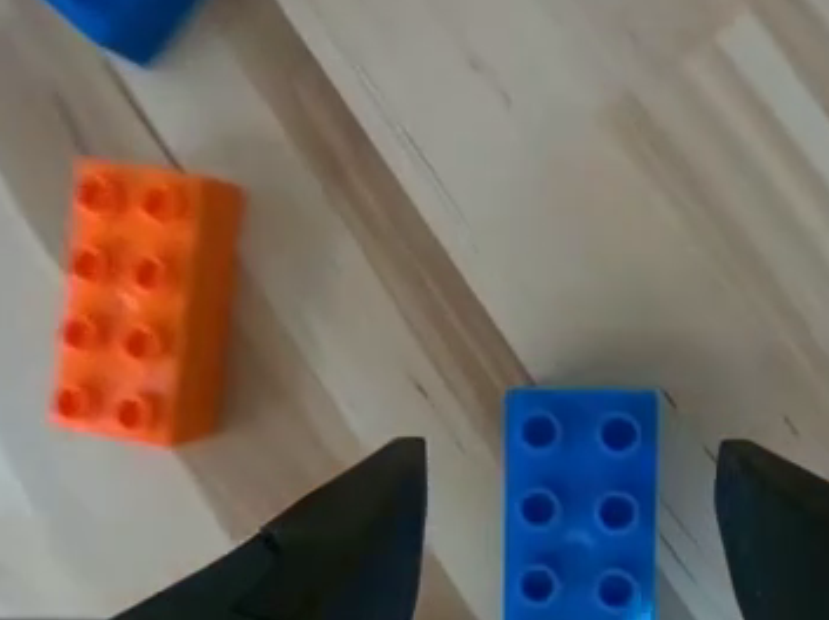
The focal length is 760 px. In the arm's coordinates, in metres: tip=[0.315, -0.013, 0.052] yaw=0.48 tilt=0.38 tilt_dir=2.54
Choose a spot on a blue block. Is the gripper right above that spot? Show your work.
Blue block: at (578, 531)
Where the gripper would land: (605, 438)
Error right in the picture ≈ -0.005 m
Error up in the picture ≈ -0.019 m
Picture right, in the arm's axes = (cos(yaw), sin(yaw)) = (cos(0.48), sin(0.48)) = (0.887, 0.462)
Picture up, in the arm's axes = (-sin(yaw), cos(yaw)) = (-0.462, 0.887)
Move = error right × picture right + error up × picture up = -0.005 × (0.887, 0.462) + (-0.019) × (-0.462, 0.887) = (0.004, -0.019) m
Target = tip + move = (0.315, -0.013) + (0.004, -0.019) = (0.319, -0.032) m
Distance to move = √(0.004² + (-0.019)²) = 0.019 m
Lined up (within 0.02 m)? 0.019 < 0.02, so yes
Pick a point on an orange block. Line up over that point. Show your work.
Orange block: at (144, 301)
Where the gripper would land: (605, 438)
Error right in the picture ≈ -0.102 m
Error up in the picture ≈ 0.029 m
Picture right, in the arm's axes = (cos(yaw), sin(yaw)) = (cos(0.48), sin(0.48)) = (0.887, 0.462)
Picture up, in the arm's axes = (-sin(yaw), cos(yaw)) = (-0.462, 0.887)
Move = error right × picture right + error up × picture up = -0.102 × (0.887, 0.462) + 0.029 × (-0.462, 0.887) = (-0.104, -0.021) m
Target = tip + move = (0.315, -0.013) + (-0.104, -0.021) = (0.211, -0.034) m
Distance to move = √((-0.104)² + (-0.021)²) = 0.106 m
Lined up before moving (within 0.02 m)? 0.106 ≥ 0.02, so no
